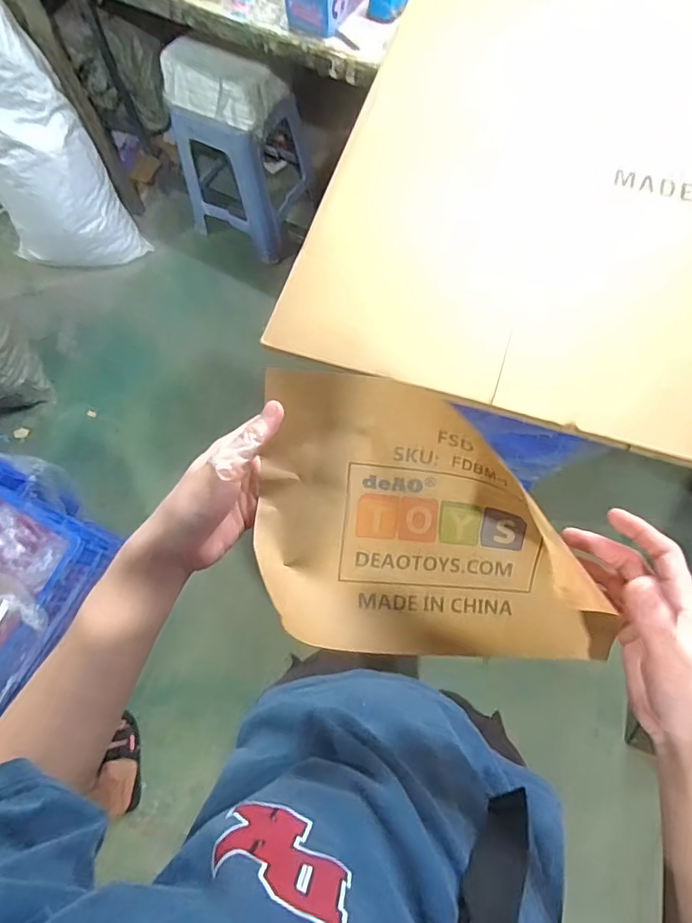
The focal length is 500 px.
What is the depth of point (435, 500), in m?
0.372
